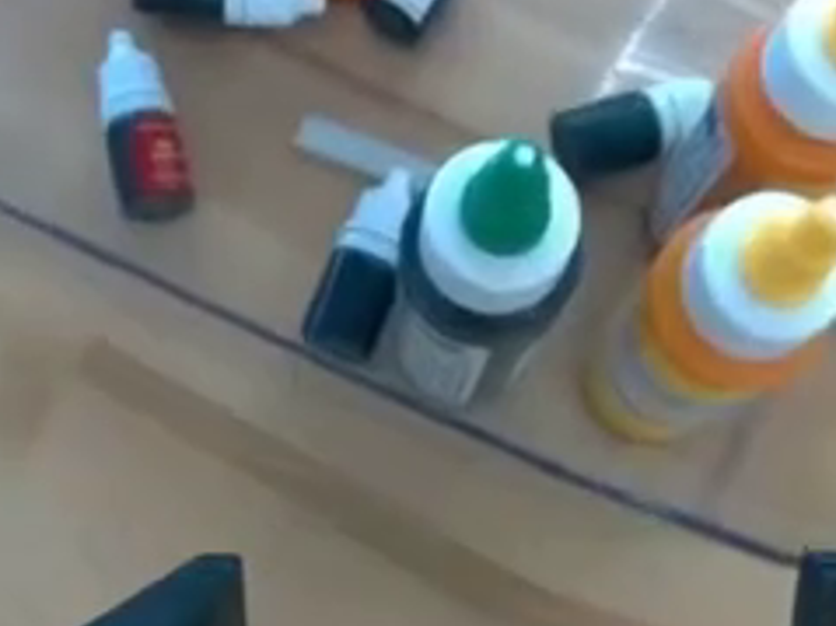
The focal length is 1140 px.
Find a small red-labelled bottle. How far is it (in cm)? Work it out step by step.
Pixel: (152, 180)
Endpoints: (123, 34), (160, 219)
Span in the image = √((160 - 123)² + (219 - 34)²) = 189 px
True span ≈ 4.9 cm
Depth = focal length × true span / span in the image = 1140 × 4.9 / 189 = 29.6 cm
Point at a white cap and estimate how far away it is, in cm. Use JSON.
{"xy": [278, 1], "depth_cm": 29.2}
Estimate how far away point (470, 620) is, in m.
0.28
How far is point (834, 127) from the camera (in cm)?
21.1
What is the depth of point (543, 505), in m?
0.29
